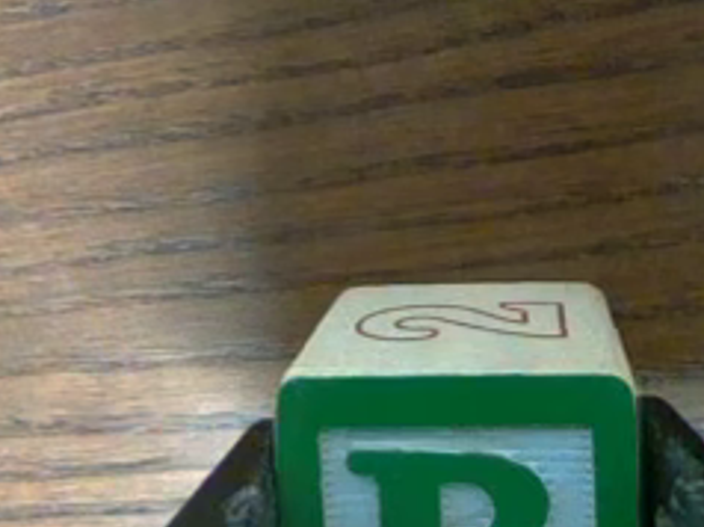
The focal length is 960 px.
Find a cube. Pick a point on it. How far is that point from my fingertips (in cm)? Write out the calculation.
Where the fingertips would meet: pixel (435, 499), depth ~ 9.5 cm
Cube: pixel (457, 413), depth ~ 7.8 cm
Ahead = object depth - fingertip depth = 7.8 - 9.5 = -1.7 cm
Right of the fingertips ~ 0.2 cm
Down from the fingertips ~ -1.3 cm
Total distance = sqrt(ahead**2 + right**2 + down**2) = sqrt((-1.7)**2 + 0.2**2 + (-1.3)**2) = 2.1 cm
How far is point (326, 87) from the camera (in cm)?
10.8
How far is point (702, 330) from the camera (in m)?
0.106
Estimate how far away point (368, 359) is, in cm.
8.3
